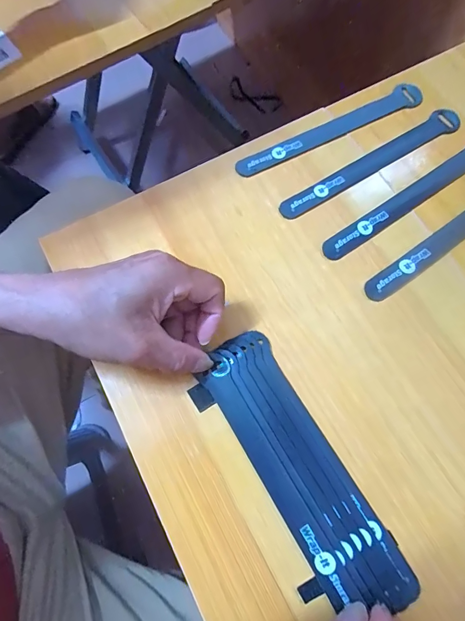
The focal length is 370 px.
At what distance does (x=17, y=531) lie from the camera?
0.333 m

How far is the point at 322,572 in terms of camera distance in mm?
236

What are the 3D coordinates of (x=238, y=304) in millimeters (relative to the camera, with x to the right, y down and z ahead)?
(5, -5, 298)

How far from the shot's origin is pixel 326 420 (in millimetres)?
271

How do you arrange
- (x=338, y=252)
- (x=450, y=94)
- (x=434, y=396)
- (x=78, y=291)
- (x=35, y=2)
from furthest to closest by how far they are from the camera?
(x=35, y=2)
(x=450, y=94)
(x=338, y=252)
(x=434, y=396)
(x=78, y=291)

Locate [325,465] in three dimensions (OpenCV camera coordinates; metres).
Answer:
(0.066, 0.109, 0.261)

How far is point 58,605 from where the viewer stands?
310mm

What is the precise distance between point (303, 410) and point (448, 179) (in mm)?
251

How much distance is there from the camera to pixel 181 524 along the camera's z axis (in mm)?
270

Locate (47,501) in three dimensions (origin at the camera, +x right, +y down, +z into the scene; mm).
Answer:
(-180, 185, 359)

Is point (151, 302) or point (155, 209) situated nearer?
point (151, 302)

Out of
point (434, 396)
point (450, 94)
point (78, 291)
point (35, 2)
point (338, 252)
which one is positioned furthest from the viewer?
point (35, 2)

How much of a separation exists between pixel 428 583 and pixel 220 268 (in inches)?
10.22

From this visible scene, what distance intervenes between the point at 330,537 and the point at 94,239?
297mm

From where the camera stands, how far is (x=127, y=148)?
1012 millimetres

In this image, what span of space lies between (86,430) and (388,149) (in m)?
0.685

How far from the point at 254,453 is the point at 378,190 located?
0.251 metres

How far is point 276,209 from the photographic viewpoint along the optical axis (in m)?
0.330

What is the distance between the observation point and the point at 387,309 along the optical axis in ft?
0.981

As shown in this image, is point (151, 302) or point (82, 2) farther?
point (82, 2)

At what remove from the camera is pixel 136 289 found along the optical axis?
231mm

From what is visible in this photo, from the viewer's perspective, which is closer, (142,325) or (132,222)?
(142,325)

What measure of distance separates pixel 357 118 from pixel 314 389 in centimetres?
26.9
